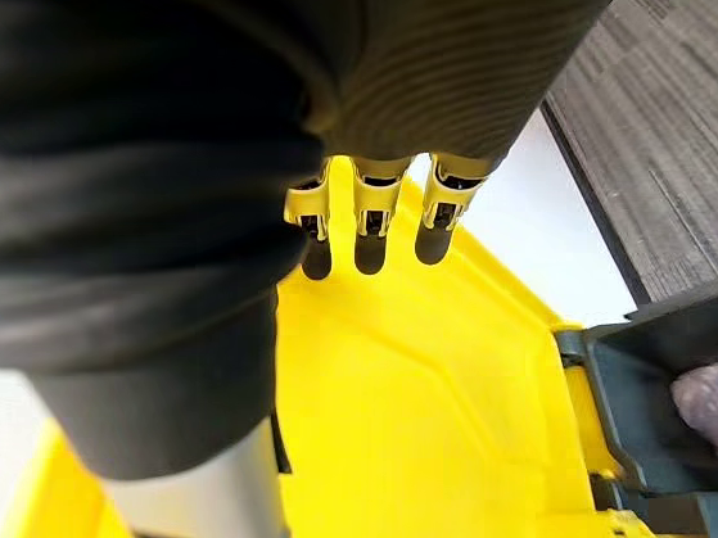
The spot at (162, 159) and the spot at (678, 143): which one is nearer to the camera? The spot at (162, 159).
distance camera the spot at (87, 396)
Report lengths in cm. 4.8 cm.
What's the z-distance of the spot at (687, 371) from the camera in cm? 32.7 cm.
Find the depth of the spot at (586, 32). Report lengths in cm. 6.8 cm.
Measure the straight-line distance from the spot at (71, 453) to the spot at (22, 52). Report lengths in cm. 14.3 cm.
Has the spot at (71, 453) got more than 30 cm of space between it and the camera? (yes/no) No.
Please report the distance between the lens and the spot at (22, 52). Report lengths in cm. 3.4 cm.
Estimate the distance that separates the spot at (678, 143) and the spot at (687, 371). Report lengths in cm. 50.3 cm.
